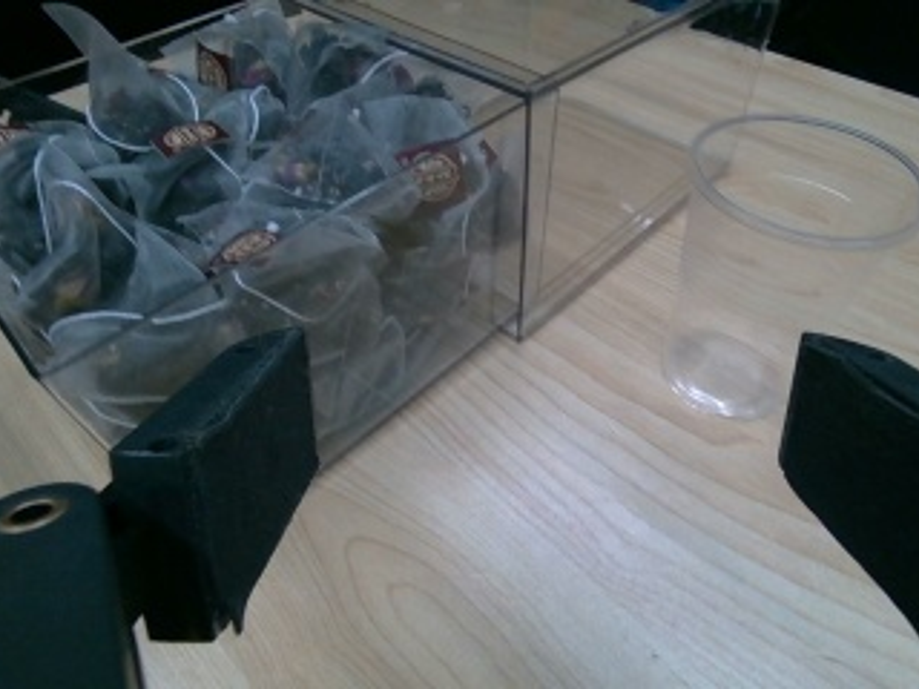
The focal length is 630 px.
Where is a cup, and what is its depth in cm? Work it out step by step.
Pixel: (811, 196)
Edges: (782, 400), (818, 121)
Span in pixels = sqrt((818 - 782)^2 + (400 - 121)^2) = 281 px
Real span: about 9.7 cm
Distance = focal length * real span / span in pixels = 630 * 9.7 / 281 = 21.7 cm
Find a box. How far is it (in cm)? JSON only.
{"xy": [426, 251], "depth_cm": 20.3}
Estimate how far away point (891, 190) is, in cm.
19.6
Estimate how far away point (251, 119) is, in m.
0.208
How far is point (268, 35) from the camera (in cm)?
23.2
